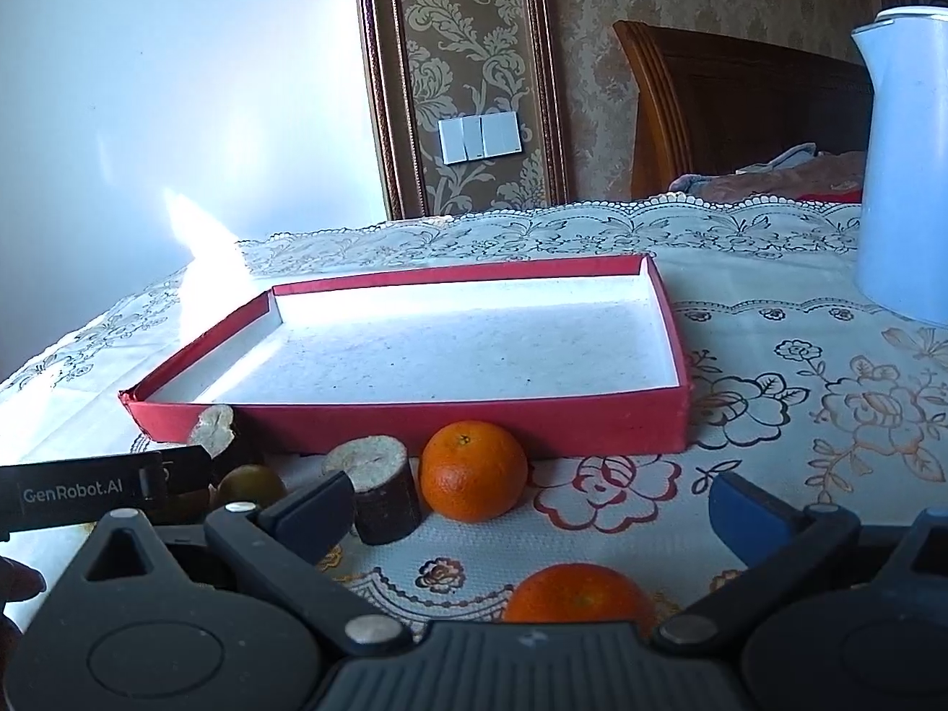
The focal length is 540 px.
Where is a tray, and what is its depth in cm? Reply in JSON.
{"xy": [561, 351], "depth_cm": 32.8}
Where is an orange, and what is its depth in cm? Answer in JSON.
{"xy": [473, 468], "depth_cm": 19.6}
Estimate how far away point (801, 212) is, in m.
0.579
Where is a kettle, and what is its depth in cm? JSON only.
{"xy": [946, 217], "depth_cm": 28.4}
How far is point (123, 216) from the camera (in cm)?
75.7
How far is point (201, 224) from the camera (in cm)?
84.8
